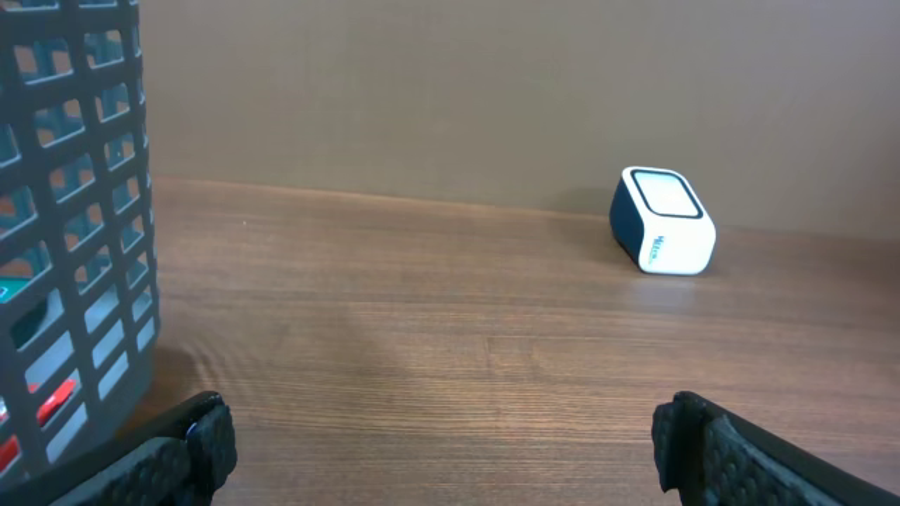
From the tips of the fingers, how far forward along the approach axis is the basket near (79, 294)? Report lengths in mm. 105
Work out how far left or right the basket is from the claw. Report lengths in mm. 169 to the left
